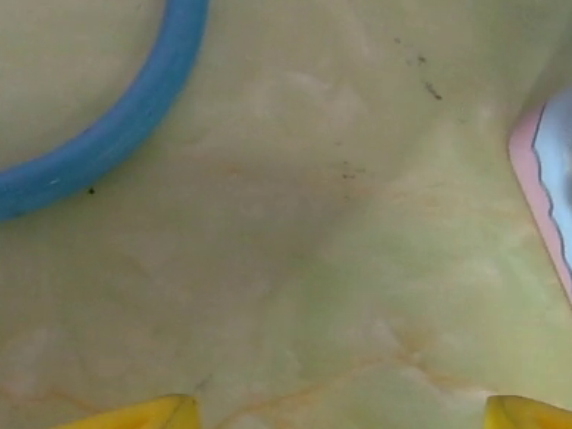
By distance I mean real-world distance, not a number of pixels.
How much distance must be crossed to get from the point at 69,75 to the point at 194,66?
2.4 centimetres

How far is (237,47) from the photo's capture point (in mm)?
125

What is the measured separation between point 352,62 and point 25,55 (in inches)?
2.65

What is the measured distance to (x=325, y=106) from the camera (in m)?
0.127

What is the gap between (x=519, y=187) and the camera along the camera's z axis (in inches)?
5.32

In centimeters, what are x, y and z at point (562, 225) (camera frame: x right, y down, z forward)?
(6.2, 0.2, 12.5)

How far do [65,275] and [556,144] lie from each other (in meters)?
0.102

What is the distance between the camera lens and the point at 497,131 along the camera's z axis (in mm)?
137

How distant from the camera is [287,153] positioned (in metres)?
0.123

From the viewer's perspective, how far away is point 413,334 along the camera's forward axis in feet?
0.395

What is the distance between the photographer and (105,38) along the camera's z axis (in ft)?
0.389

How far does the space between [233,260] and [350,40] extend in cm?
5.8

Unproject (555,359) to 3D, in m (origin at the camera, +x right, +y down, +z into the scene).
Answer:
(0.061, 0.033, 0.127)

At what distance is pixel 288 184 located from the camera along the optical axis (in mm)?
121

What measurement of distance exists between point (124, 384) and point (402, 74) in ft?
0.293

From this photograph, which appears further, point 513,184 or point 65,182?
point 513,184

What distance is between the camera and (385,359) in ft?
0.386

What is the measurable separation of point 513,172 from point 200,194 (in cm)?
7.5

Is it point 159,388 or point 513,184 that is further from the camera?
point 513,184

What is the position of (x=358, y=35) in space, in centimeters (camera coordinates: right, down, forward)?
(1.7, -4.2, 13.4)
